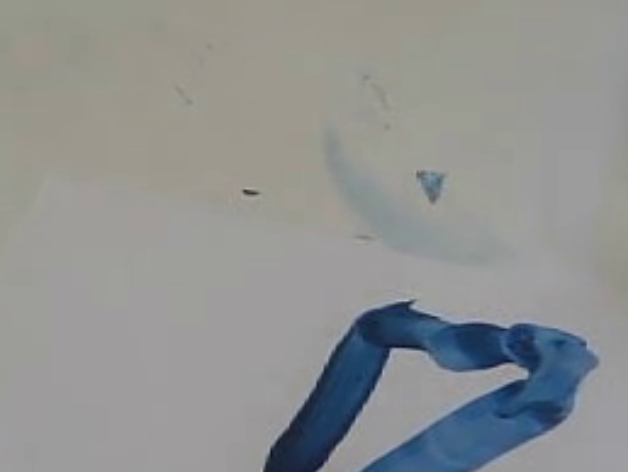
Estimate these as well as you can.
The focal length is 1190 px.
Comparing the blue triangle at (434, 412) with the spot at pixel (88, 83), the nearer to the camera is the blue triangle at (434, 412).
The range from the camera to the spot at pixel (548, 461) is 39.5cm.
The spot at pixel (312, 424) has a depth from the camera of 39.4cm.
